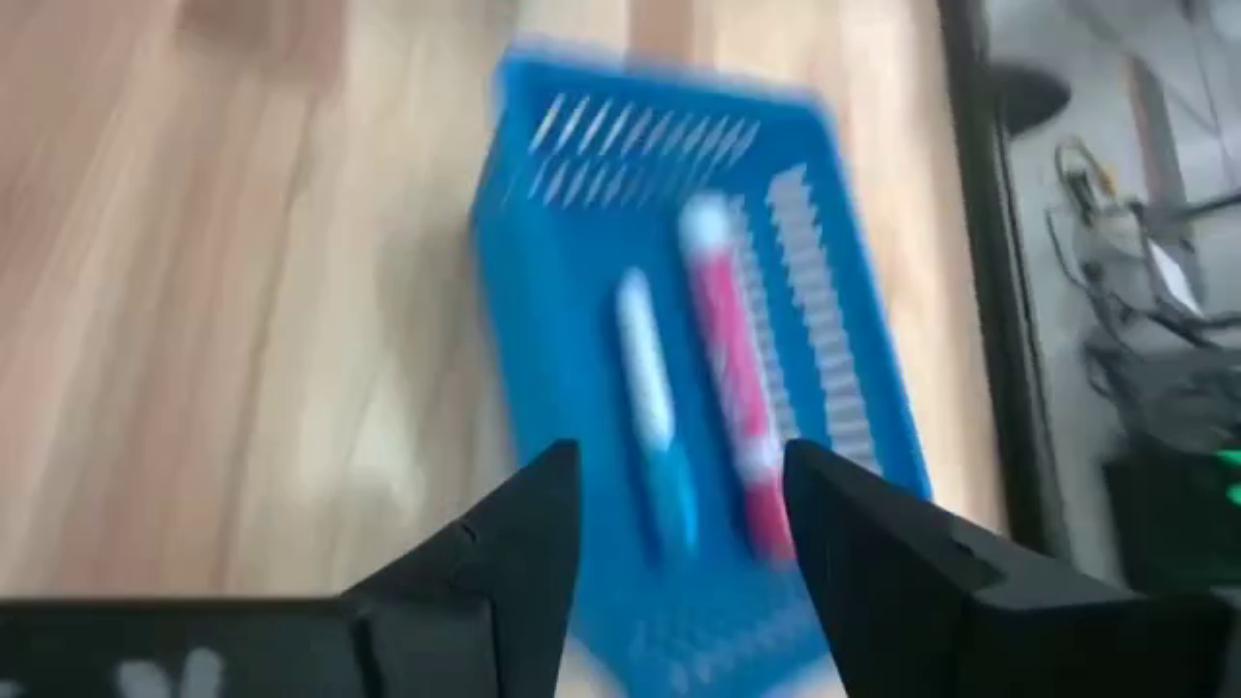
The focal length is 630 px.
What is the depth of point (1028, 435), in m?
0.31
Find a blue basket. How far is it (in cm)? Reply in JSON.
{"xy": [681, 340], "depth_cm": 21.6}
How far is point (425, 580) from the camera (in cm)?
6.0
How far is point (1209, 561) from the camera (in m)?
2.05
